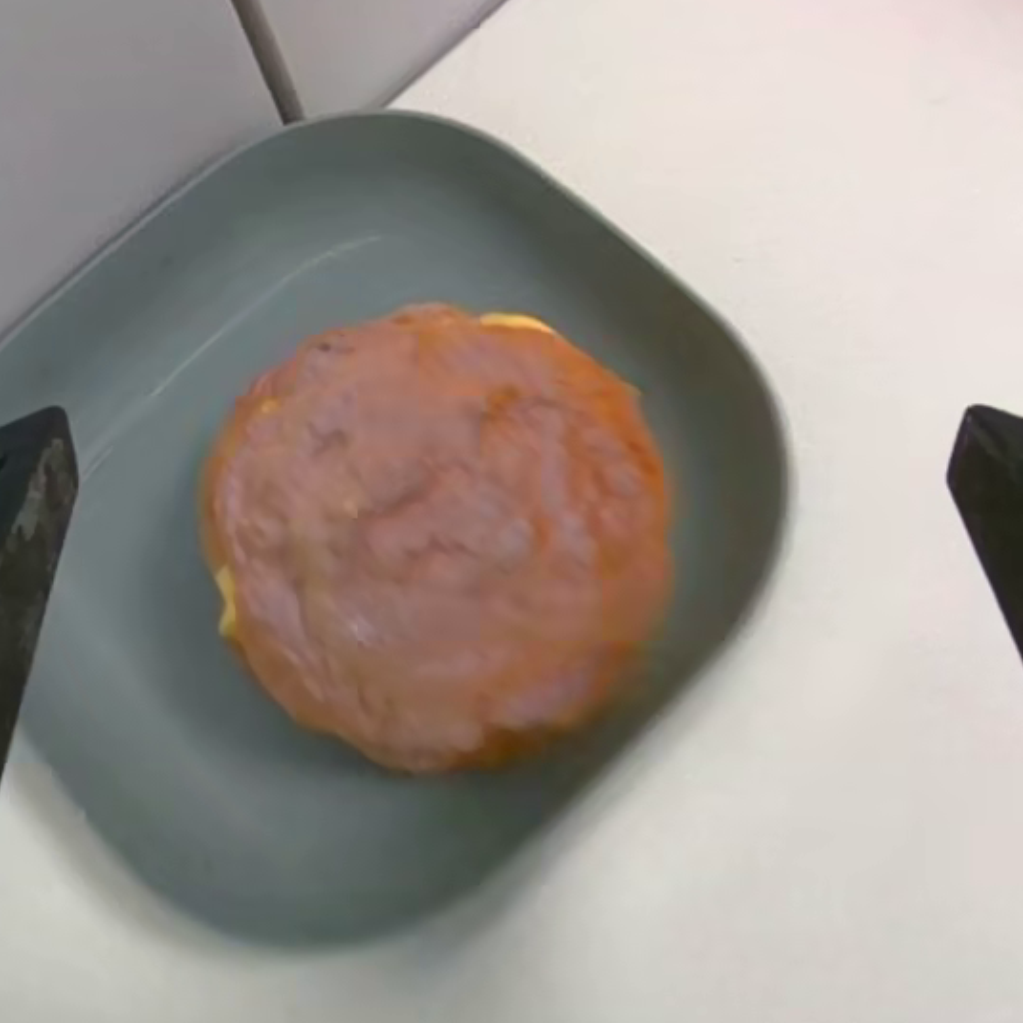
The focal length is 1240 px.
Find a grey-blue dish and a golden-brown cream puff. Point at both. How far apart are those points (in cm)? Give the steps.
Grey-blue dish: at (704, 356), depth ≈ 21.6 cm
Golden-brown cream puff: at (436, 530), depth ≈ 18.2 cm
Gap in the image plane ≈ 5.6 cm
Depth gap = 21.6 − 18.2 = 3.4 cm
Distance = √(gap in the image plane² + depth gap²) = √(5.6² + 3.4²) = 6.6 cm
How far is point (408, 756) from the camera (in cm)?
19.1
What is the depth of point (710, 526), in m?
0.213
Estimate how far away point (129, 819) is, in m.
0.217
